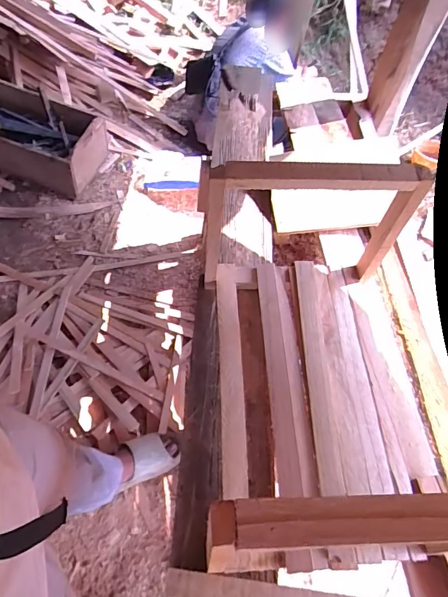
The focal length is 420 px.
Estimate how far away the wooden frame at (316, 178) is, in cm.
73.3
